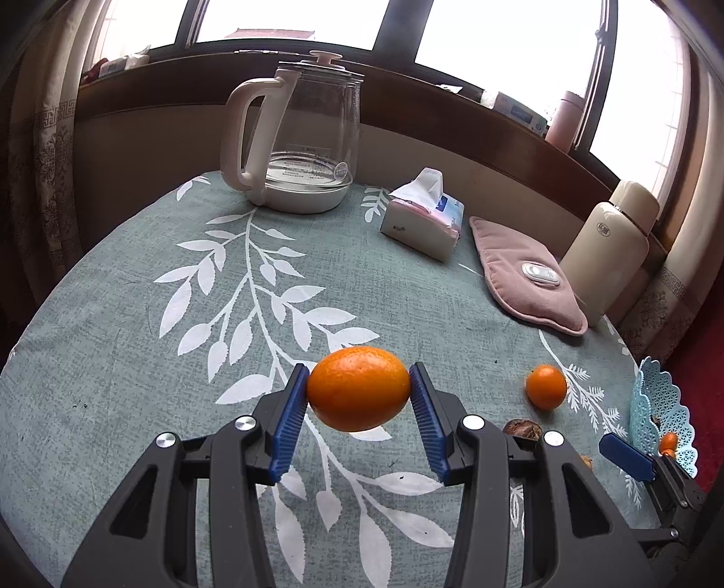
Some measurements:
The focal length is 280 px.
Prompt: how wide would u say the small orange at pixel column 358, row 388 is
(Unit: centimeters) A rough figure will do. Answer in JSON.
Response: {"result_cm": 4}

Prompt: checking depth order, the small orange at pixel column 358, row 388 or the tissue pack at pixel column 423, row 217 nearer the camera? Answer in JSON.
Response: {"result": "small orange"}

